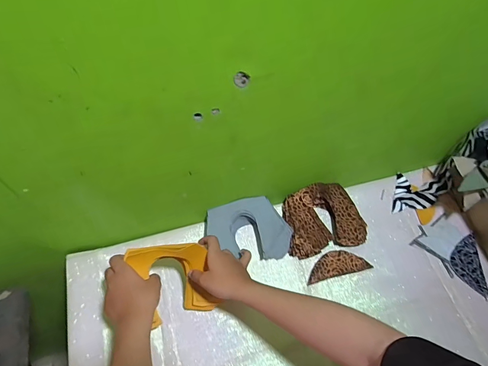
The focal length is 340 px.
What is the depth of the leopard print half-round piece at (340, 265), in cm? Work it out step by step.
Endpoints: (307, 283), (372, 266)
True size ≈ 13.4 cm
Size in pixels = √((372 − 307)² + (283 − 266)²) = 67 px
Distance = focal length × true size ÷ size in pixels = 340 × 13.4 ÷ 67 = 68.0 cm
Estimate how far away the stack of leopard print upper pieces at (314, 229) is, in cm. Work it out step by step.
Endpoints: (289, 245), (366, 226)
True size ≈ 16.4 cm
Size in pixels = √((366 − 289)² + (245 − 226)²) = 79 px
Distance = focal length × true size ÷ size in pixels = 340 × 16.4 ÷ 79 = 70.6 cm
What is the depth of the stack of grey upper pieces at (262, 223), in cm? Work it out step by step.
Endpoints: (205, 231), (292, 231)
True size ≈ 17.4 cm
Size in pixels = 292 − 205 = 87 px
Distance = focal length × true size ÷ size in pixels = 340 × 17.4 ÷ 87 = 68.0 cm
